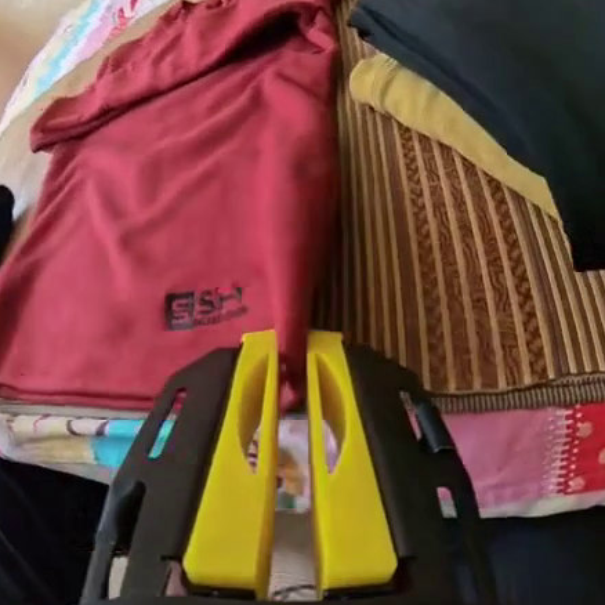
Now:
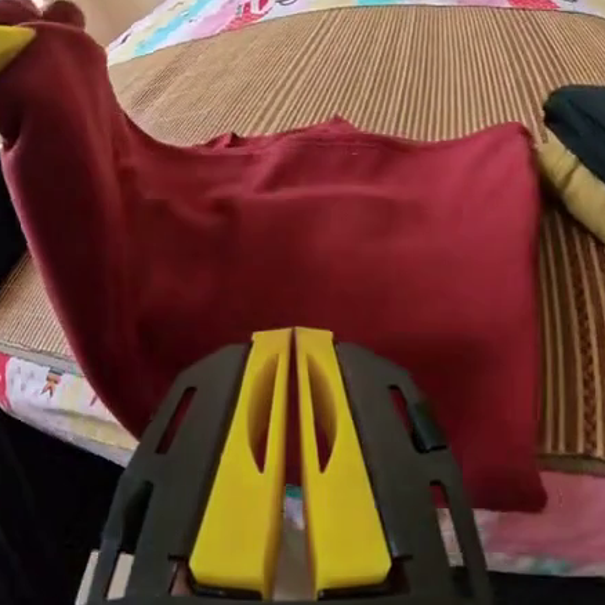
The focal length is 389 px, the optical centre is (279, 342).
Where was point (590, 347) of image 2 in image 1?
[432, 267]
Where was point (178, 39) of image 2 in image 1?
[69, 65]
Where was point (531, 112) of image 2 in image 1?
hidden
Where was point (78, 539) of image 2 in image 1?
[86, 548]
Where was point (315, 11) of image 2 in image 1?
out of view
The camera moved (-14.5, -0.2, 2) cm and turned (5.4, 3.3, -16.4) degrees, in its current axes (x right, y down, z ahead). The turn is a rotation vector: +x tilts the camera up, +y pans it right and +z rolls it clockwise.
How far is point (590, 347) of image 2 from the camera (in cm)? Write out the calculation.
In image 1: (432, 267)
Lens distortion: too large to triangulate
Estimated depth: about 25.1 cm
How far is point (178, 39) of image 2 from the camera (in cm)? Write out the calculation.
In image 1: (69, 65)
Lens distortion: too large to triangulate
Estimated depth: about 94.4 cm
